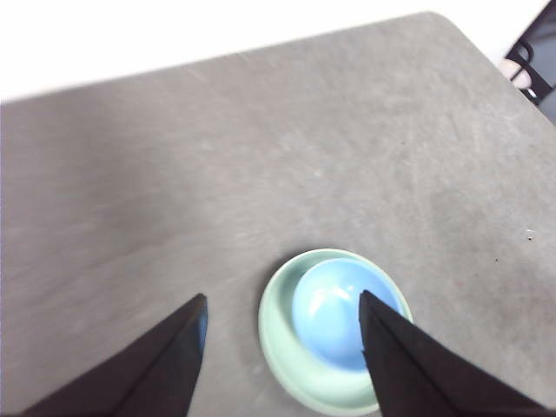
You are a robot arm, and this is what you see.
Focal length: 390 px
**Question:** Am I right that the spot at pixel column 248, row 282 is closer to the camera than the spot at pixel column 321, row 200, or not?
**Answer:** yep

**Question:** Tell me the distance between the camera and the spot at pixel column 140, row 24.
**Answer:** about 55.5 centimetres

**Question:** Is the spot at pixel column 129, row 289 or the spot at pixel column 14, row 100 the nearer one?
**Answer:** the spot at pixel column 129, row 289

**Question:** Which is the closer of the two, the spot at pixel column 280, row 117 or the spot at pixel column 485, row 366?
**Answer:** the spot at pixel column 485, row 366

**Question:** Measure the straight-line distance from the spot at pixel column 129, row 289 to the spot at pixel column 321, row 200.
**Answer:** about 29.5 centimetres

